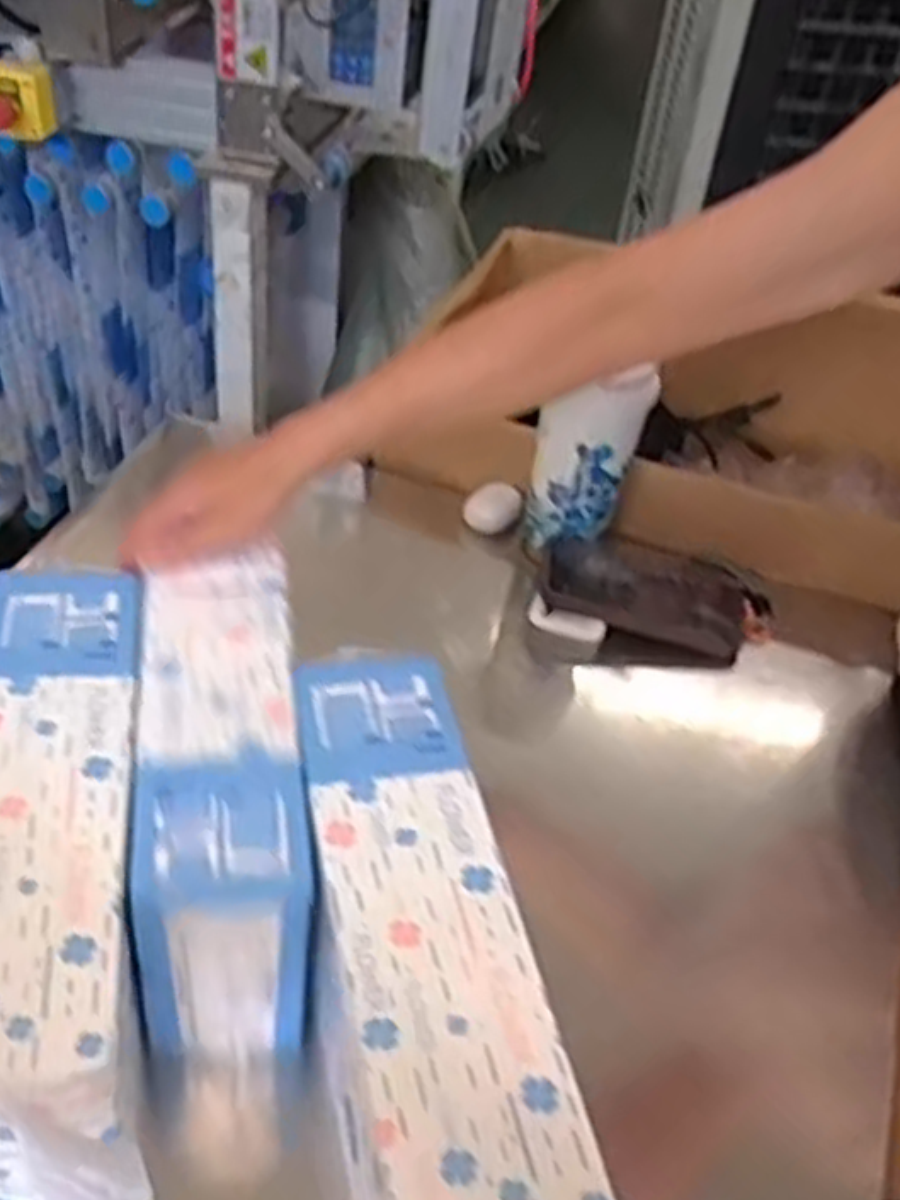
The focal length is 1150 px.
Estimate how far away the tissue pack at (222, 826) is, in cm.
73.1
